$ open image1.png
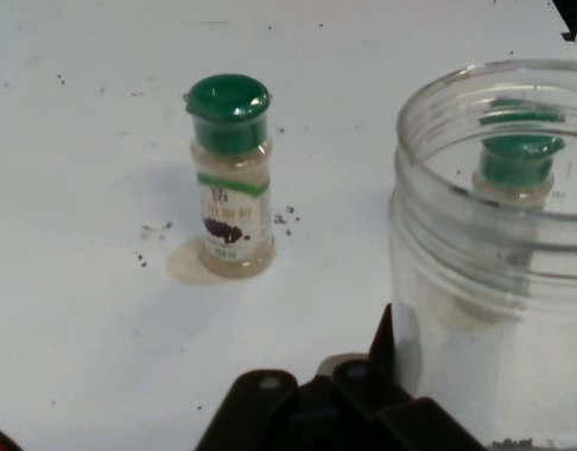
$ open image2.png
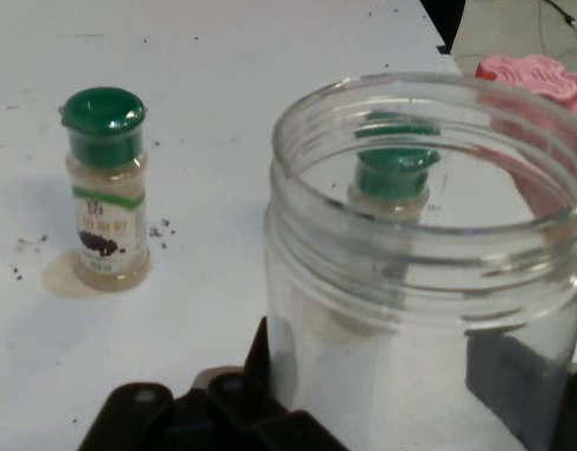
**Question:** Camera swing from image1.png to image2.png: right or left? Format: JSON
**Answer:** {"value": "right"}

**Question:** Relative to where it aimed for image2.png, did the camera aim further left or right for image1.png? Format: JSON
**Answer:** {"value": "left"}

